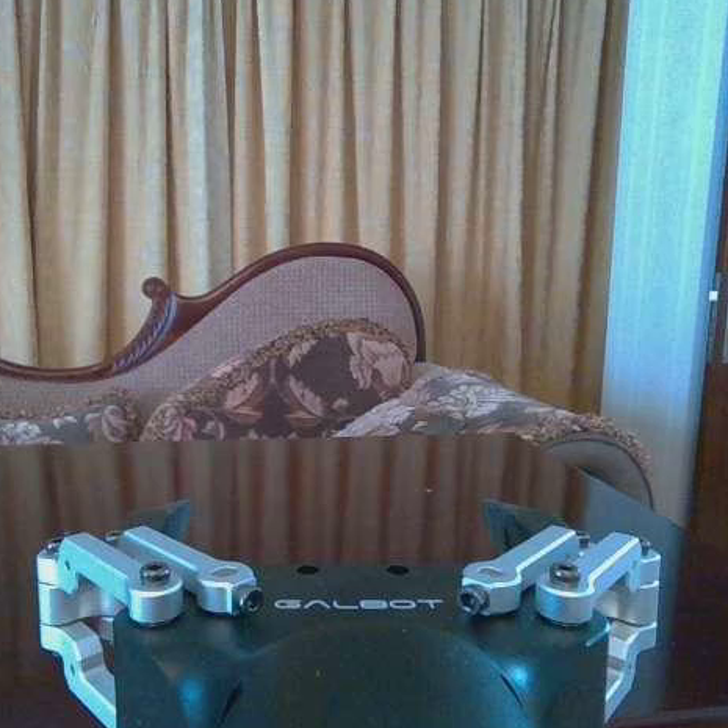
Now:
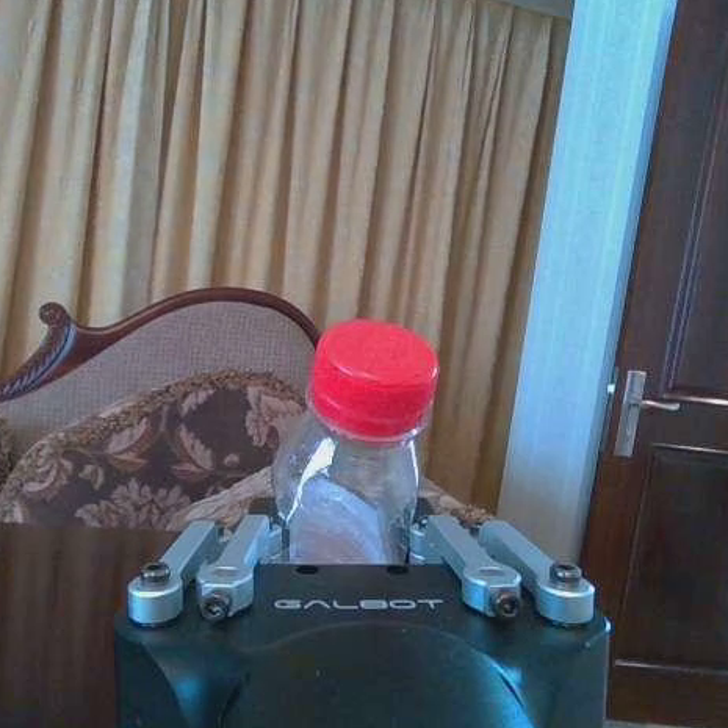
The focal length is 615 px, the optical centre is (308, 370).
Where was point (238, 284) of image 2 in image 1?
[319, 241]
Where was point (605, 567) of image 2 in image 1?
[722, 477]
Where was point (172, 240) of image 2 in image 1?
[249, 208]
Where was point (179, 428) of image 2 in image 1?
[288, 378]
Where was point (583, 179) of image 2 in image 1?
[662, 85]
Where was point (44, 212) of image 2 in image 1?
[127, 196]
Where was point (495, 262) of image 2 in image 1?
[571, 188]
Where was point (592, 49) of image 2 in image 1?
out of view
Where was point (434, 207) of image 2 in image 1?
[502, 140]
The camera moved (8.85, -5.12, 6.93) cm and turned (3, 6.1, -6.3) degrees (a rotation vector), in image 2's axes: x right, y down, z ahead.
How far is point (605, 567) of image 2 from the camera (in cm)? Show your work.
In image 1: (722, 477)
Lens distortion: small
Without the rotation = (722, 477) rotated by (-3, -6.1, 6.3) degrees = (622, 542)
Shift in y = 542 − 567 = -25 px
Pixels from centre = 542 − 370 = 172 px
Depth = (focal length × move down − pixels from centre × move ahead) / shift = (615 × (-5.12) − 172 × 6.93) / (-25) = (-3148.8 − 1191.96) / (-25) = -4340.76 / (-25) = 173.6 cm
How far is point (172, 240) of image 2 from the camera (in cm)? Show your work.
In image 1: (249, 208)
Lens distortion: small
Without the rotation = (249, 208) rotated by (-3, -6.1, 6.3) degrees = (200, 231)
Shift in x = 200 − 172 = 28 px
Pixels from centre = 200 − 308 = -108 px
Depth = (focal length × move right − pixels from centre × move ahead) / shift = (615 × 8.85 − (-108) × 6.93) / 28 = (5442.75 − (-748.44)) / 28 = 6191.19 / 28 = 221.1 cm
